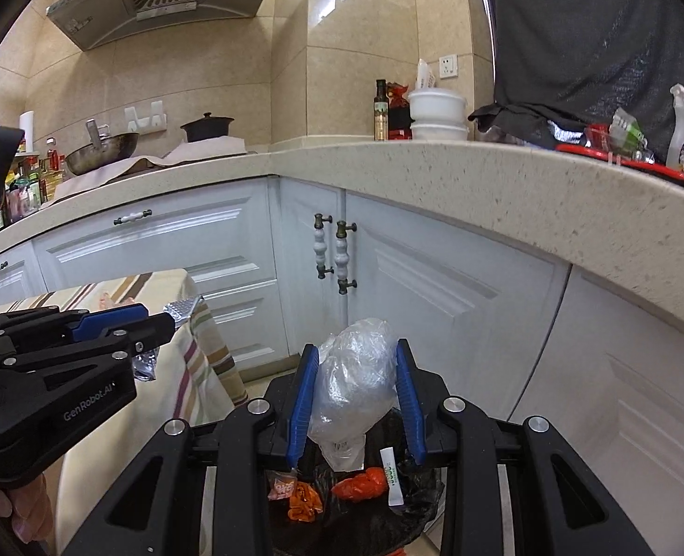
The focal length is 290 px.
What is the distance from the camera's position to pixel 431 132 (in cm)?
70.2

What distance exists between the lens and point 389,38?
756mm

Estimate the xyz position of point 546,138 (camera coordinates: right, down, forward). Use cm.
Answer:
(51.5, -35.9, 52.5)

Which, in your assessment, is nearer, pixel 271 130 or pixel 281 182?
pixel 281 182

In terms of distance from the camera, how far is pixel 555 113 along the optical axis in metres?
0.489

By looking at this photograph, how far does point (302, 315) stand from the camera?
80.2cm

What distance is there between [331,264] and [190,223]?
44.9 cm

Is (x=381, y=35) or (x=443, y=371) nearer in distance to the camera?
(x=443, y=371)

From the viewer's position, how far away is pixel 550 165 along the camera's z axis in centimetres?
12.0

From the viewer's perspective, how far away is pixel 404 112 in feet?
2.522

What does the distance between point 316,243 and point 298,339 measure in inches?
21.34

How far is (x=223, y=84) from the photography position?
0.989 meters

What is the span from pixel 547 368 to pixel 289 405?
20.6cm

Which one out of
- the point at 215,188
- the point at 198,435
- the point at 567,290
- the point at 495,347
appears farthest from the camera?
the point at 215,188

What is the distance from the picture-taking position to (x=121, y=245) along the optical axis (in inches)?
23.85

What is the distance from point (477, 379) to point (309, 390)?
0.222 metres

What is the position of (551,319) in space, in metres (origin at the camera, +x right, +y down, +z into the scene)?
(0.155, 0.030, 0.169)
